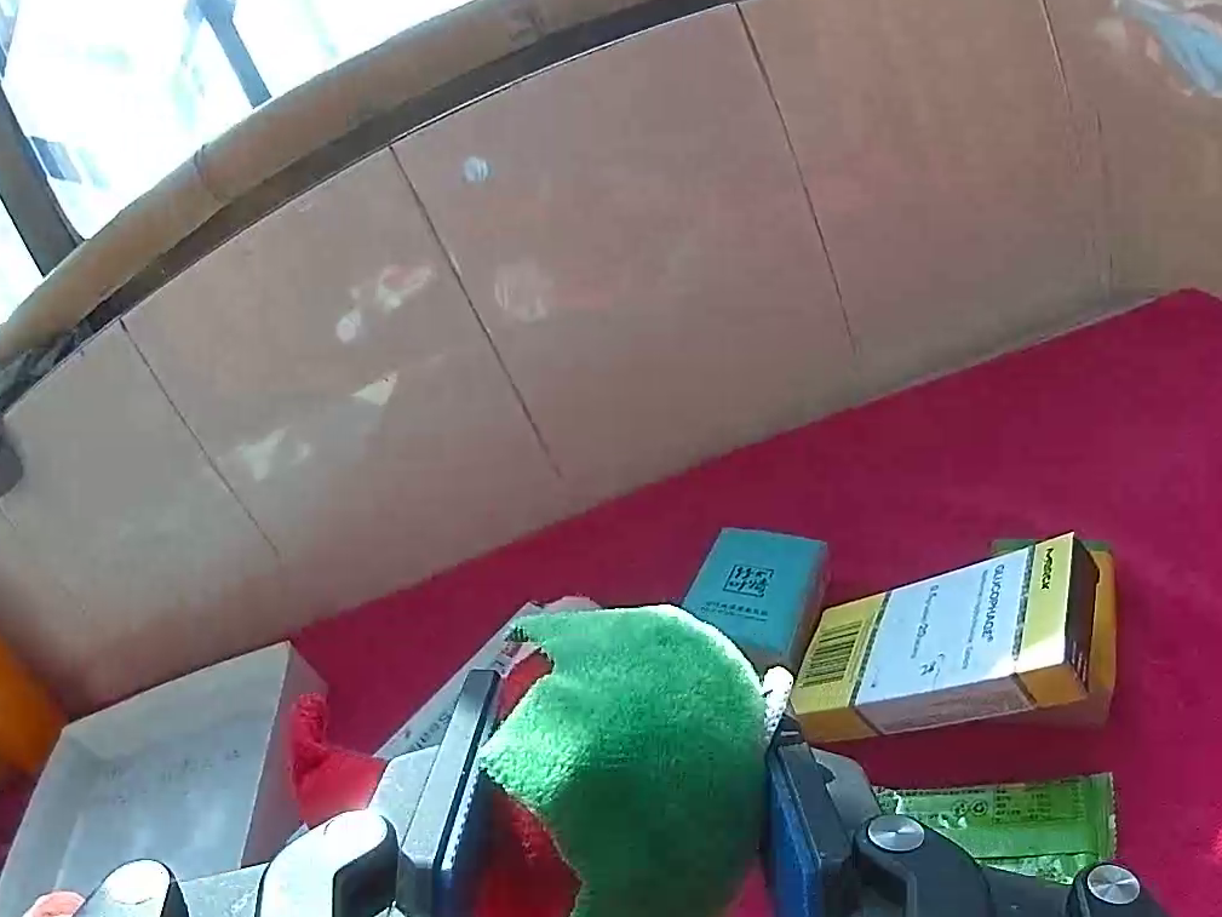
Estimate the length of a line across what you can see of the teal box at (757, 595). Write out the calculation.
Physical span ≈ 5.4 cm
Endpoints: (696, 574), (816, 615)
Apparent span = √((816 − 696)² + (615 − 574)²) = 127 px
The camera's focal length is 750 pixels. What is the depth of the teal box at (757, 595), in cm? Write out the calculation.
Depth = focal length × physical span / apparent span = 750 × 5.4 / 127 = 31.9 cm
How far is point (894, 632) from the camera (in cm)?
25.3
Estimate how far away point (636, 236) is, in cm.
38.3
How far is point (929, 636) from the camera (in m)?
0.236
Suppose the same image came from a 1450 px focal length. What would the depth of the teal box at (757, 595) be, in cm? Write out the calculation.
Depth = focal length × physical span / apparent span = 1450 × 5.4 / 127 = 61.7 cm
